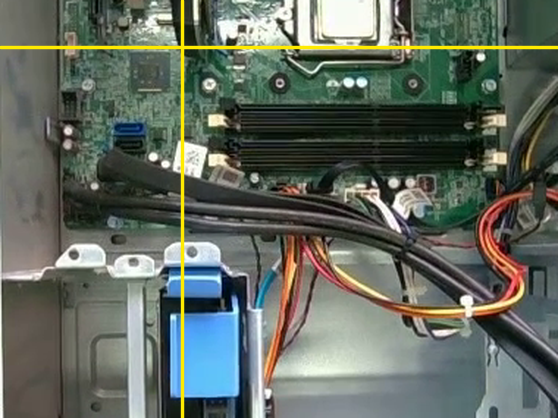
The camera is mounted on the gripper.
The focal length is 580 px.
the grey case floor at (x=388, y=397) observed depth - 0.336 m
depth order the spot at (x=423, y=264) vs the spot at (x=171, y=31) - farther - the spot at (x=171, y=31)
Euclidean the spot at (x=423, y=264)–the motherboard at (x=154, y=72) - 0.176 m
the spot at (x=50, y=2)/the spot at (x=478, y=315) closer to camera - the spot at (x=478, y=315)
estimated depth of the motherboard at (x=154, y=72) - 0.321 m
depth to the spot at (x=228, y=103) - 0.305 m
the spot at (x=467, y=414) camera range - 0.340 m
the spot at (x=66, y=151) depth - 0.311 m
